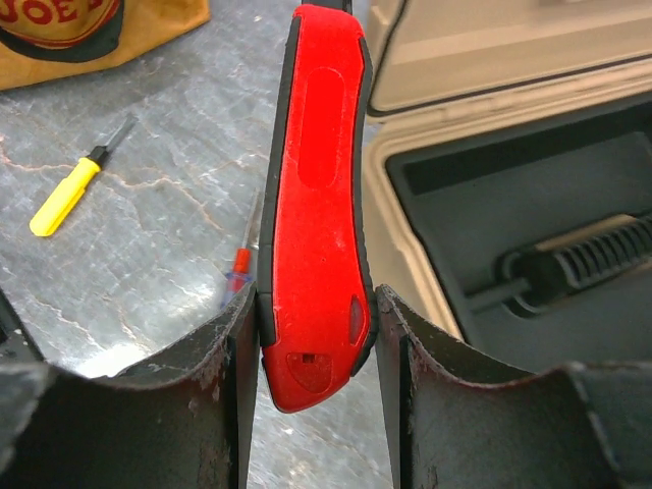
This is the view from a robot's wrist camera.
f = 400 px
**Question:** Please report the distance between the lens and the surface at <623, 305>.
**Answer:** 29.4 cm

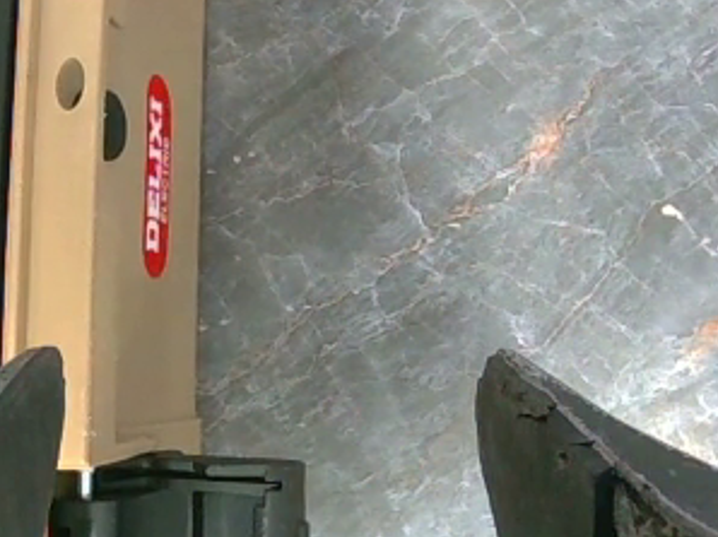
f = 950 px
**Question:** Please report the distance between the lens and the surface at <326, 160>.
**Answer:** 41.8 cm

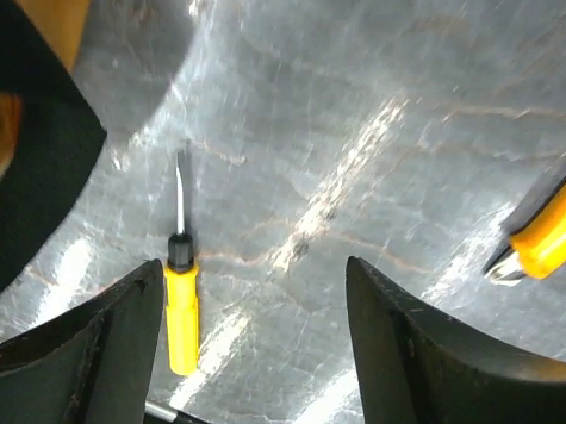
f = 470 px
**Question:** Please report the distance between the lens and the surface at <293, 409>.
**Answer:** 32.3 cm

